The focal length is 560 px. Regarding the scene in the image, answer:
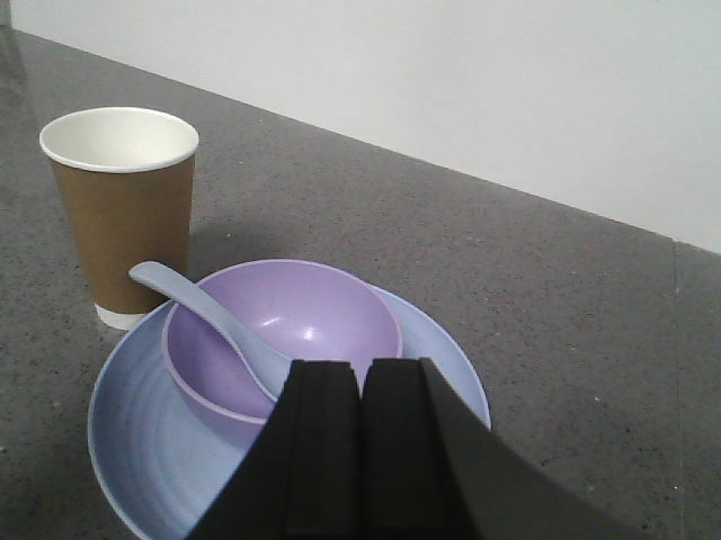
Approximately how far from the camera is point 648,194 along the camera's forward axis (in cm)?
59.3

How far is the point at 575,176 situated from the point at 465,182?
118 millimetres

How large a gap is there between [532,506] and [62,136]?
0.353 meters

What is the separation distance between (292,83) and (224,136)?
0.407 feet

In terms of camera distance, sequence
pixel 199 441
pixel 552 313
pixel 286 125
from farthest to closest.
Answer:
pixel 286 125
pixel 552 313
pixel 199 441

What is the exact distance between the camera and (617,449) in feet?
1.160

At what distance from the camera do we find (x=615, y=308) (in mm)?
480

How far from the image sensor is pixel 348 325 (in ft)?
1.192

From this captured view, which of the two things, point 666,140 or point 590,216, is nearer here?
point 666,140

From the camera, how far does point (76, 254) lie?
1.452 ft

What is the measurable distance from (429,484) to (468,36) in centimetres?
59.5

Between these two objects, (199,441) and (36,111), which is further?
(36,111)

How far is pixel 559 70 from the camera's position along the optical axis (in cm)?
57.7

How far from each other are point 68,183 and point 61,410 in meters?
0.130

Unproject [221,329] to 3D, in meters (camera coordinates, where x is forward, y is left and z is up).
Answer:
(0.323, 0.080, -0.045)

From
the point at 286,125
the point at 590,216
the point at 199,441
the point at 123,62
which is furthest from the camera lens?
the point at 123,62

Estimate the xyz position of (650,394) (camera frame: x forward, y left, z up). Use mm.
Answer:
(400, -207, -103)

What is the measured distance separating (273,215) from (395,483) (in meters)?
0.466

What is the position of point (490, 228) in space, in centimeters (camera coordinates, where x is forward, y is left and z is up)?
(56.5, -13.3, 2.3)

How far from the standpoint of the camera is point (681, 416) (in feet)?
1.265

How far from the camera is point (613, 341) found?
0.443 m

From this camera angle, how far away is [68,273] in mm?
422
